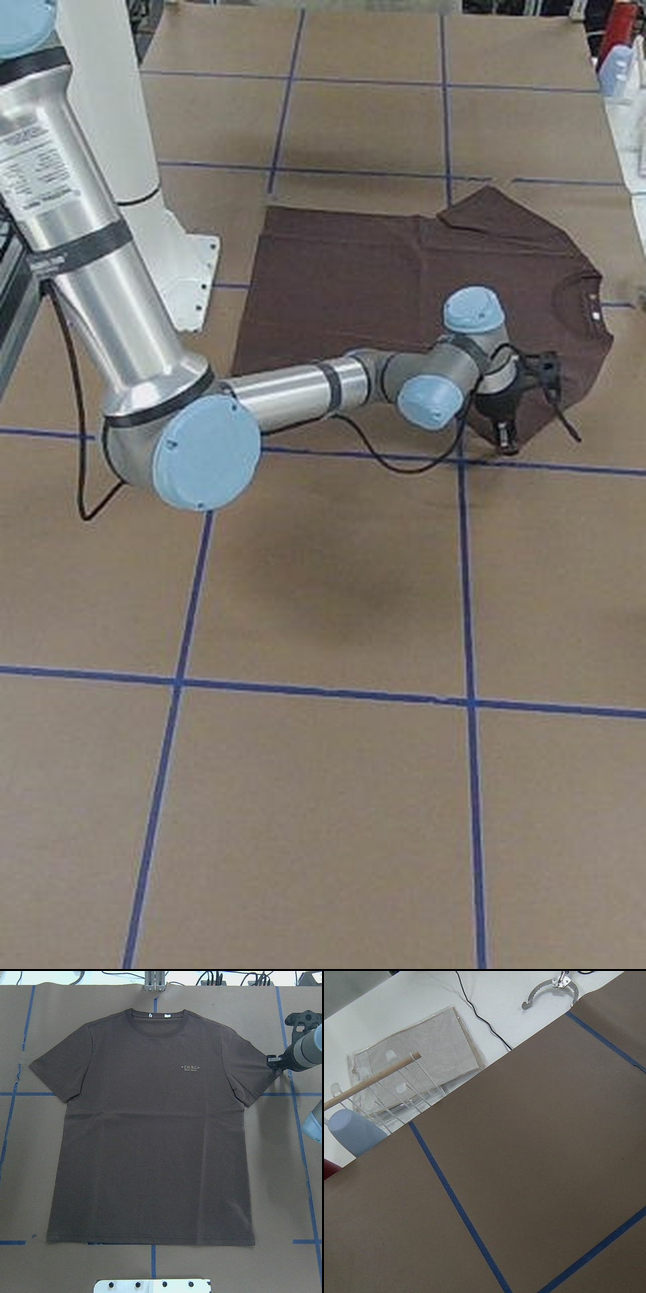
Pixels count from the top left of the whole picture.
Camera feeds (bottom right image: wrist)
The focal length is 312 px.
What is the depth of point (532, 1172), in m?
0.521
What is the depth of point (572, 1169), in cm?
50.6
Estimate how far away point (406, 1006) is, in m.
0.975
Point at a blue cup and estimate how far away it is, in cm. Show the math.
Pixel: (351, 1132)
Opposite edges: (336, 1112), (371, 1147)
Apparent size = sqrt((371 - 336)^2 + (1147 - 1112)^2) = 49 px
Actual size: about 9.4 cm
Distance from the camera = focal length * actual size / apparent size = 312 * 9.4 / 49 = 59.9 cm
